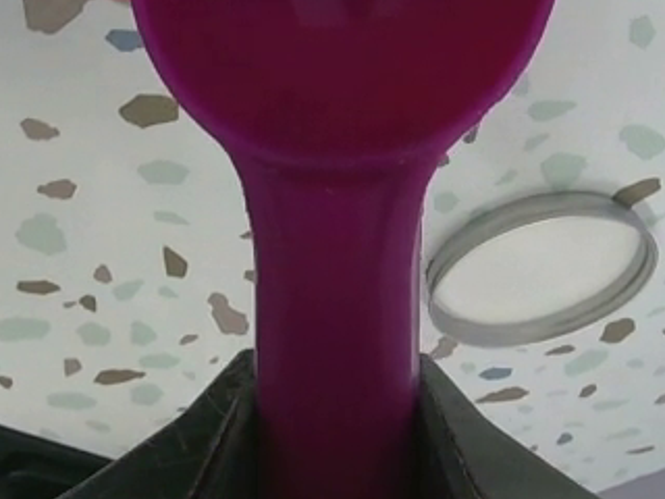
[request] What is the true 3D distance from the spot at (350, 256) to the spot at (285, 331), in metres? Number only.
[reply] 0.013
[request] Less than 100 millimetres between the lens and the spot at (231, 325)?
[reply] no
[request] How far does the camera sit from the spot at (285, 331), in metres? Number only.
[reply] 0.107
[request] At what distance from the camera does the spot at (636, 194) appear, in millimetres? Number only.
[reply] 284
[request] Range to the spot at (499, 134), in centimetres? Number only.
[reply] 25.1
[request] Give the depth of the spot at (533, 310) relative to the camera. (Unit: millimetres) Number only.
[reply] 336
